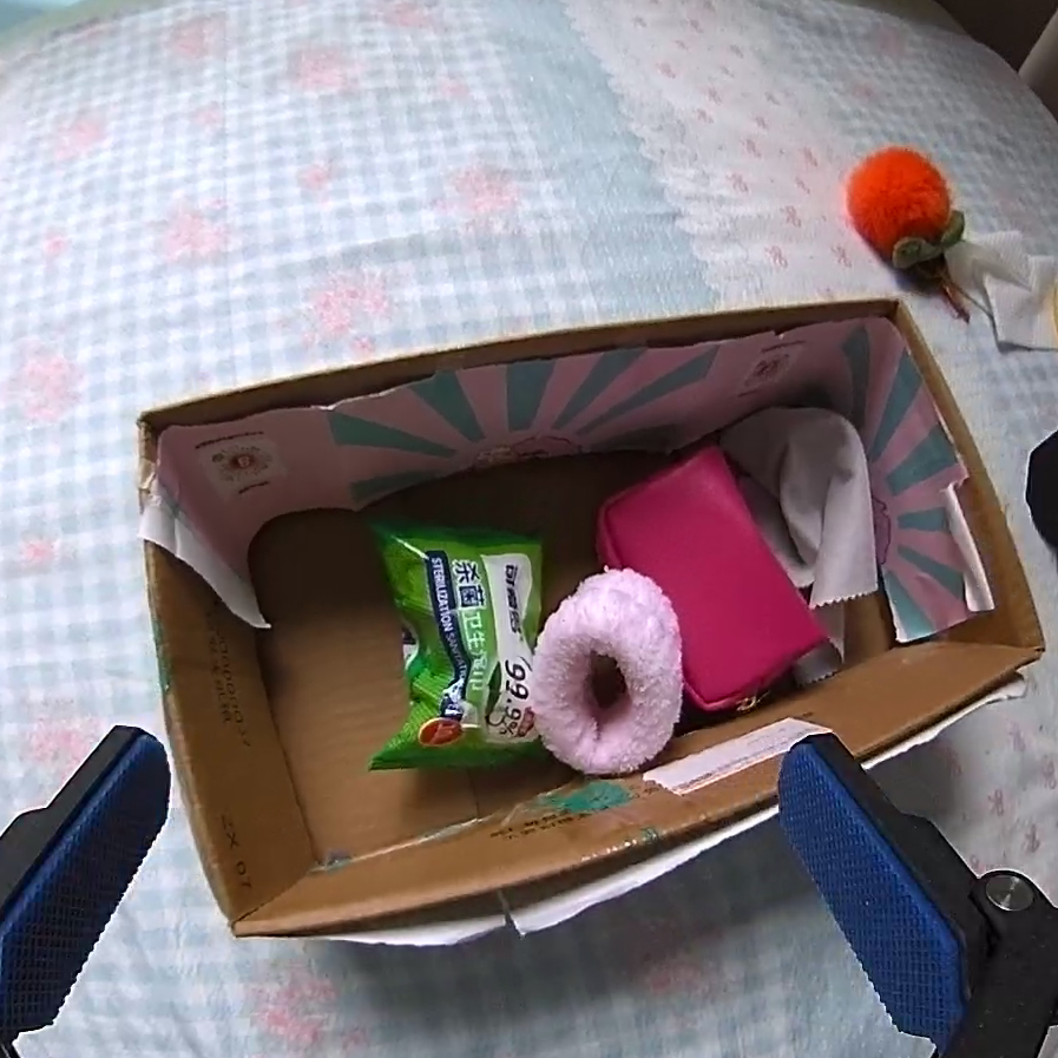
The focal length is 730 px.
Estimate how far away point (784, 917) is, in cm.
28.0
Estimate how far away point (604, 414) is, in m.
0.301
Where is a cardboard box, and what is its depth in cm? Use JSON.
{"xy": [309, 842], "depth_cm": 26.5}
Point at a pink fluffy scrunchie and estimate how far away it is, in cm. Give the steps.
Position in the image: (617, 613)
Edge pixels: (532, 672), (682, 672)
Apparent span = 682 − 532 = 150 px
True span ≈ 5.4 cm
Depth = focal length × true span / apparent span = 730 × 5.4 / 150 = 26.3 cm
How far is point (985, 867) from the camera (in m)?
0.286
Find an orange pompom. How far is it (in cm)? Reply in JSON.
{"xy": [899, 194], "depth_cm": 36.3}
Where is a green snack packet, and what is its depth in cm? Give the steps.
Position in the image: (466, 592)
Edge pixels: (455, 530), (455, 767)
Apparent span = 767 − 530 = 237 px
True span ≈ 9.3 cm
Depth = focal length × true span / apparent span = 730 × 9.3 / 237 = 28.6 cm
